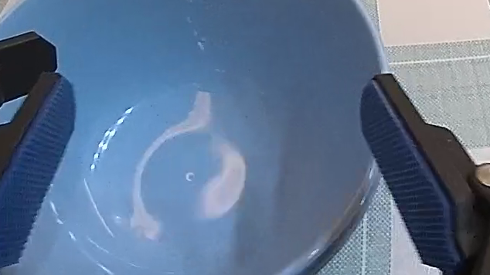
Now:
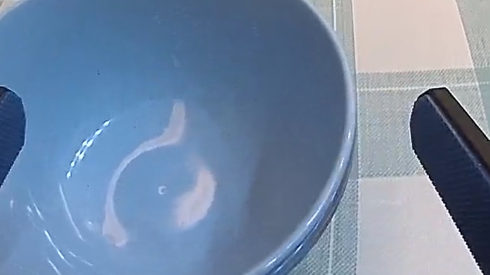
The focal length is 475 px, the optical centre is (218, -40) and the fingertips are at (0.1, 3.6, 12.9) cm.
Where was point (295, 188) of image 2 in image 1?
[327, 170]
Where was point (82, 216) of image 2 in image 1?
[109, 210]
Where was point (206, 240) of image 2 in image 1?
[239, 229]
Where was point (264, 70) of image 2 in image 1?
[293, 51]
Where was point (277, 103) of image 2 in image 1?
[307, 85]
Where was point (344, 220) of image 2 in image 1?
[377, 200]
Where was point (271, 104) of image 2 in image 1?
[301, 86]
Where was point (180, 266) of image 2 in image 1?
[213, 258]
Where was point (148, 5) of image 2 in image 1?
out of view
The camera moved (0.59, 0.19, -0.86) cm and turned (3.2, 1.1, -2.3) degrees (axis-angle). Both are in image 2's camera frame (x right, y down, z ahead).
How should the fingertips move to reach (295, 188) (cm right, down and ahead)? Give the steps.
In image 1: (327, 170)
Lens distortion: too large to triangulate
Estimated depth ≈ 16.8 cm
Right of the camera ≈ 3.0 cm
Down from the camera ≈ 8.9 cm
From the fingertips = (right, down, depth) - fingertips = (3.0, 8.9, 16.8) - (0.1, 3.6, 12.9) = (2.9, 5.3, 3.9) cm
Would the fingertips close on that exact spot? no
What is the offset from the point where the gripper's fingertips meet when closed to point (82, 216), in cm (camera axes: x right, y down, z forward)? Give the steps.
In image 1: (109, 210)
Lens distortion: too large to triangulate
Estimated depth ≈ 18.9 cm
Right of the camera ≈ -6.3 cm
Down from the camera ≈ 11.8 cm
From the fingertips = (right, down, depth) - fingertips = (-6.3, 11.8, 18.9) - (0.1, 3.6, 12.9) = (-6.4, 8.2, 6.0) cm
Would the fingertips close on that exact spot? no
